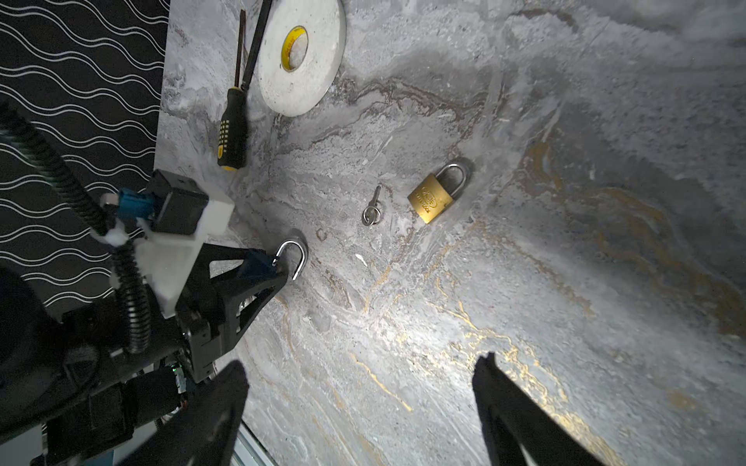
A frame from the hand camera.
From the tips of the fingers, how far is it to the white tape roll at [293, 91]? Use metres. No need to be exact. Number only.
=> 0.25
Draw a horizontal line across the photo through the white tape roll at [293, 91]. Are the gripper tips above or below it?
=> Below.
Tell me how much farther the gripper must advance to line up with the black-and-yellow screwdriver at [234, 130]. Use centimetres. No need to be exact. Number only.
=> 27
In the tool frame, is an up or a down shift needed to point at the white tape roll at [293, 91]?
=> up
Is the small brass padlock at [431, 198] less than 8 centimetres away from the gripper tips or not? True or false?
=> False.
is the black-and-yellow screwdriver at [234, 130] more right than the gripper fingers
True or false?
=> False.
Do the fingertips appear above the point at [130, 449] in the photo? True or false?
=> True.
